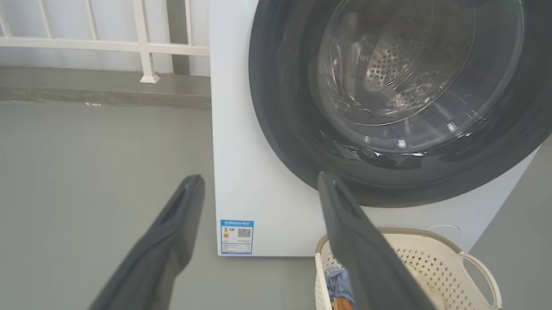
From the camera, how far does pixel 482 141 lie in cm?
45.9

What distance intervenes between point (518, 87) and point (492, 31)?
9.0 centimetres

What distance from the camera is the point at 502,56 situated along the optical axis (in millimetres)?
410

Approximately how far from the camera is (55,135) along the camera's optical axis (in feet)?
3.04

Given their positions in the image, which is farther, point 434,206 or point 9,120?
point 9,120

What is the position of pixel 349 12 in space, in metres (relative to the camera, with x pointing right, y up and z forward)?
(0.099, 0.194, 0.381)

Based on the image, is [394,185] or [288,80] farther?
[394,185]

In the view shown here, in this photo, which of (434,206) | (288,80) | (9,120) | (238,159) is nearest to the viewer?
(288,80)

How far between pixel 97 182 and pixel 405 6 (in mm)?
819

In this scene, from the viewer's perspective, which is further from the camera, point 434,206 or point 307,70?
point 434,206

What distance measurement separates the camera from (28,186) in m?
0.74

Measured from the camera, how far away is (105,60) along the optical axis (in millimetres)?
1200

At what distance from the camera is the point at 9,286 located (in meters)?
0.53

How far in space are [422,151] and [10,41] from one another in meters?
1.42

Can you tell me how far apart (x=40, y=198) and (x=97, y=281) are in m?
0.32

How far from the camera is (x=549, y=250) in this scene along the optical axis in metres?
0.75

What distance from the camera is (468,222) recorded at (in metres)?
0.62

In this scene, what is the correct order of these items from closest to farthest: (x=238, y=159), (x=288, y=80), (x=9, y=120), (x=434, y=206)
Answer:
1. (x=288, y=80)
2. (x=238, y=159)
3. (x=434, y=206)
4. (x=9, y=120)

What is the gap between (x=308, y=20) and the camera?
1.133 feet

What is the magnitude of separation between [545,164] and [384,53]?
1088 mm

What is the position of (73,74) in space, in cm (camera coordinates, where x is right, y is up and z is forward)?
(-85.7, 33.6, 116.6)

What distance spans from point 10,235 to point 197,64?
33.67 inches

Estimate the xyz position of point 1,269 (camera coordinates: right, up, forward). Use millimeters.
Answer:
(-540, -227, 556)
